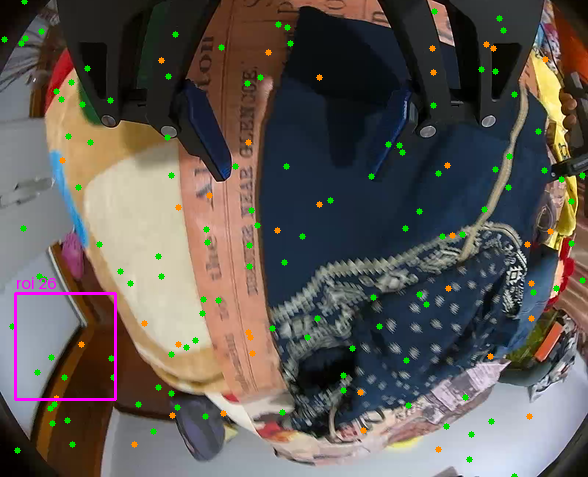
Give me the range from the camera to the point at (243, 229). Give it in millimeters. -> About 150 millimetres.
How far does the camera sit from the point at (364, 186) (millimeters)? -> About 130 millimetres.
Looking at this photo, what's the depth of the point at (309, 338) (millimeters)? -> About 210 millimetres.
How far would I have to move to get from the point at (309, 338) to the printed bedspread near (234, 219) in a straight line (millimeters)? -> About 140 millimetres.
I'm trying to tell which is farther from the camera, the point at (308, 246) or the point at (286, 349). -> The point at (286, 349).
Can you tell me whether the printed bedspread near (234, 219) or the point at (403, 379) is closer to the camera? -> The printed bedspread near (234, 219).
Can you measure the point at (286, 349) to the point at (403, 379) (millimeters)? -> About 138 millimetres.
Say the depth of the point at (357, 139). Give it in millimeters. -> About 116 millimetres.
